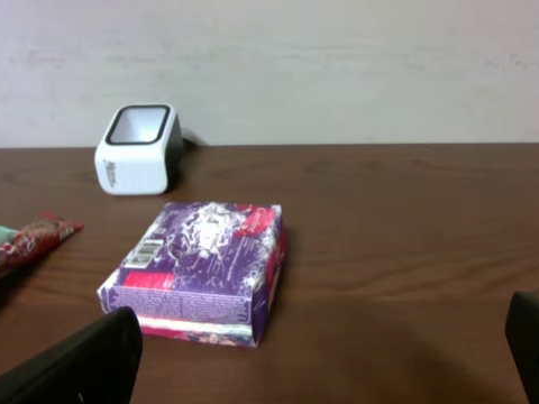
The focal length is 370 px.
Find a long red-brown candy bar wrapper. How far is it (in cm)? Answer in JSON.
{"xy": [39, 237], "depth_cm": 35.9}
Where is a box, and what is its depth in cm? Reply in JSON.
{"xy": [194, 279], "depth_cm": 26.0}
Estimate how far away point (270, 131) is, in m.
0.593
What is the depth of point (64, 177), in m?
0.515
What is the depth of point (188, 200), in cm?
46.2
